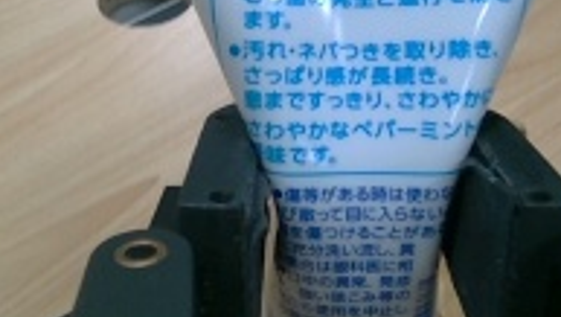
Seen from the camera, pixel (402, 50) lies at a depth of 82 mm.
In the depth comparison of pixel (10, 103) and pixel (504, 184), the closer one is pixel (504, 184).
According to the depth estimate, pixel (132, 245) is 73 mm from the camera.
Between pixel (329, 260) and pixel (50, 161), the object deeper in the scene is pixel (50, 161).
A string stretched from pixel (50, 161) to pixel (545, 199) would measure 218 mm.
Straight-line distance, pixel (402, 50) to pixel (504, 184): 21 mm.
